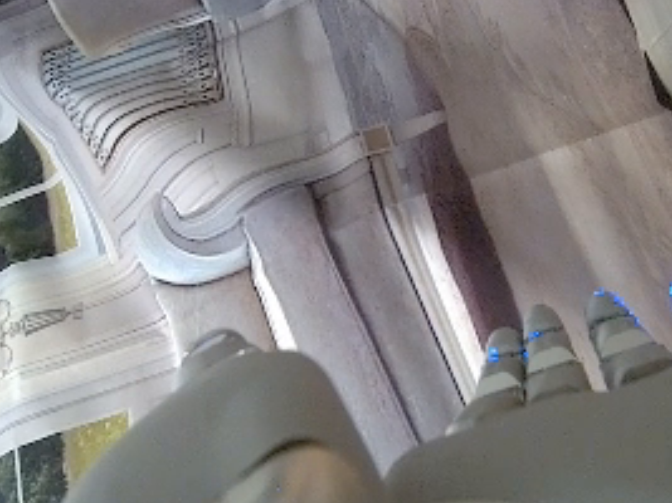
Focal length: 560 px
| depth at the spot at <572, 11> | 447 millimetres. |
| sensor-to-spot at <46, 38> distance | 640 millimetres. |
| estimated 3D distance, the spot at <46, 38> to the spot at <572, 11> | 538 millimetres. |
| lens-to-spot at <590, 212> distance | 385 millimetres. |
